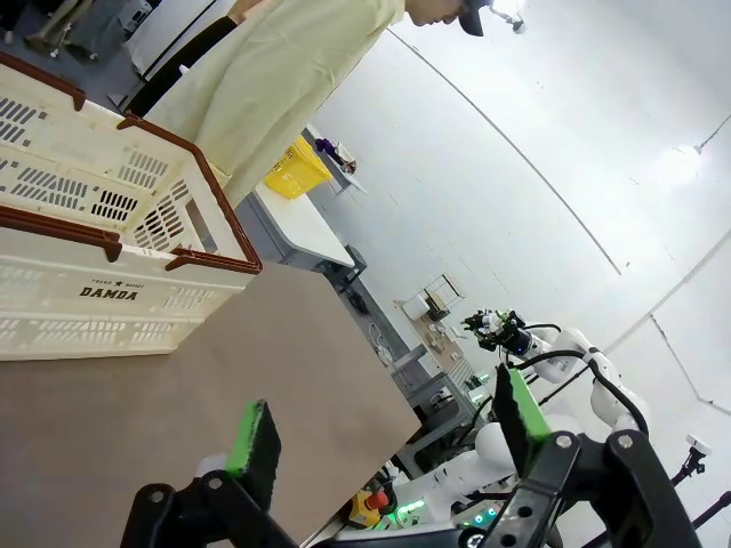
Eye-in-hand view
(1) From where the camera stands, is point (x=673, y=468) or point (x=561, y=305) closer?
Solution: point (x=673, y=468)
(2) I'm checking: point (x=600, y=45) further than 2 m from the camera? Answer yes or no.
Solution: yes
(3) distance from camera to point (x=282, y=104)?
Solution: ~0.88 m
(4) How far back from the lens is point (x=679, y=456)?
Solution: ~2.67 m
